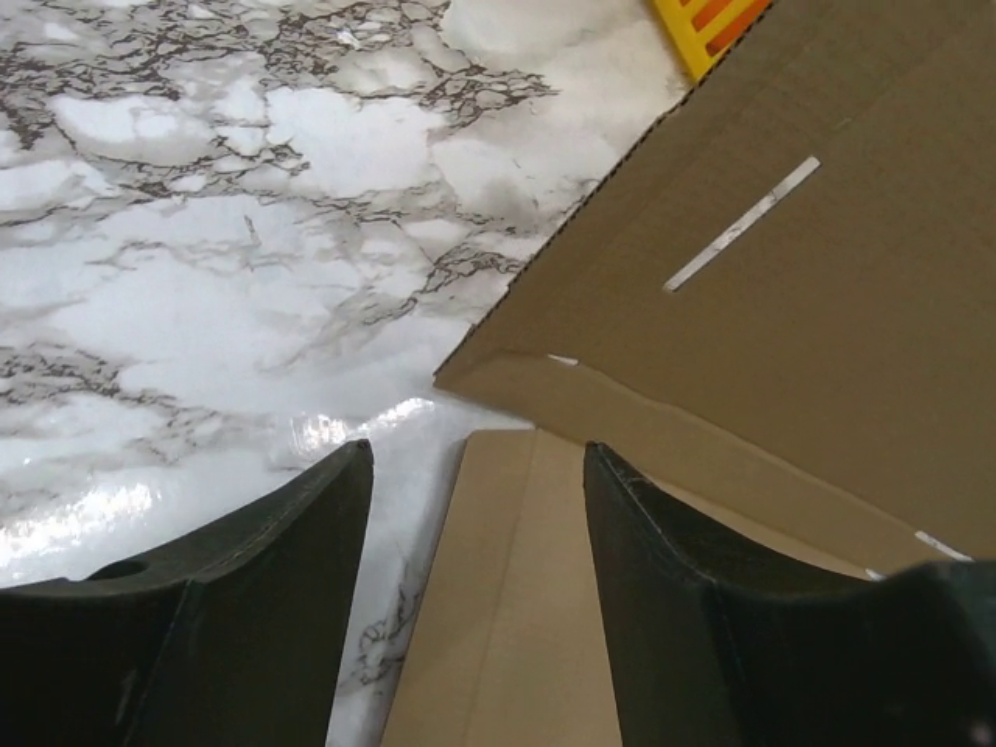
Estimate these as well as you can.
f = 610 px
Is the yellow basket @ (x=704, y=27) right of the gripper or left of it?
Right.
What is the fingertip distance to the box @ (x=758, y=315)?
10.1 centimetres.
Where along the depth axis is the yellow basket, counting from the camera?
29.1 centimetres.
